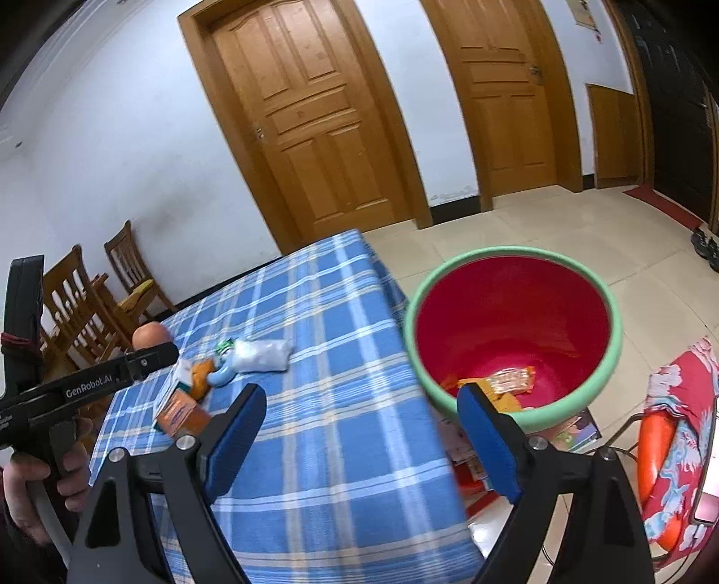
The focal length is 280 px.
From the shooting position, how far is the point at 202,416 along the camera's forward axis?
0.22 metres

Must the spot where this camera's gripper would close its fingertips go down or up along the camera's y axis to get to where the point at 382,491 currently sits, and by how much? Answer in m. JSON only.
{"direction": "down", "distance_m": 0.081}

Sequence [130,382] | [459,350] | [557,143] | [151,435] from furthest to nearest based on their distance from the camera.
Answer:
[557,143]
[459,350]
[151,435]
[130,382]

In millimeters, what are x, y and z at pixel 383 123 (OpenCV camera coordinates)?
(142, -1179, 1432)

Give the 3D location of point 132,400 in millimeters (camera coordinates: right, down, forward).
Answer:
(-387, 151, 332)

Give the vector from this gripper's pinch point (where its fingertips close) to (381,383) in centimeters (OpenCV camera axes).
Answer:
(1.6, 2.3, 9.3)

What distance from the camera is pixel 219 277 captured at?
1791 millimetres

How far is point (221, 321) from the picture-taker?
405 millimetres

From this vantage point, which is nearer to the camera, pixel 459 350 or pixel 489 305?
pixel 489 305

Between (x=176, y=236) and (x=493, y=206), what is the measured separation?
2181 millimetres

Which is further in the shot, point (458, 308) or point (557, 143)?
point (557, 143)

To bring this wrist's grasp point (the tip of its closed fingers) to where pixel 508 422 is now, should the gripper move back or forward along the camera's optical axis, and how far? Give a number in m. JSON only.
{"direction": "back", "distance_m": 0.050}

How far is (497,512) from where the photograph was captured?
0.43m

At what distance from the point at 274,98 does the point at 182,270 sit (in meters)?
1.36

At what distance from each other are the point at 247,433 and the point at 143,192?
2.07 metres

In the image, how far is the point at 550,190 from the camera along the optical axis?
1.60 meters

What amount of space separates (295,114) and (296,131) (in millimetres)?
124

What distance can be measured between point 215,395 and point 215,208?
160.5 centimetres

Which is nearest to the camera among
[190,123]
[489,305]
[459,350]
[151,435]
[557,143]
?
[151,435]

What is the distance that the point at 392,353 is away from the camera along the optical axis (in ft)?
0.80

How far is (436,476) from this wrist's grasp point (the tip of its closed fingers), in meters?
0.09

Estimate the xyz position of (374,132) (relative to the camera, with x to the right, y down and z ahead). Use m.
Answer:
(0.086, -1.133, 1.472)

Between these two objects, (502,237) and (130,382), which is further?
(502,237)

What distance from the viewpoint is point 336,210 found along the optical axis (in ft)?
5.91

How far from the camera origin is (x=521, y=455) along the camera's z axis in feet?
0.21

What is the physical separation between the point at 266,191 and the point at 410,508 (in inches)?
68.51

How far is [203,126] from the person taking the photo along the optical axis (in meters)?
1.15
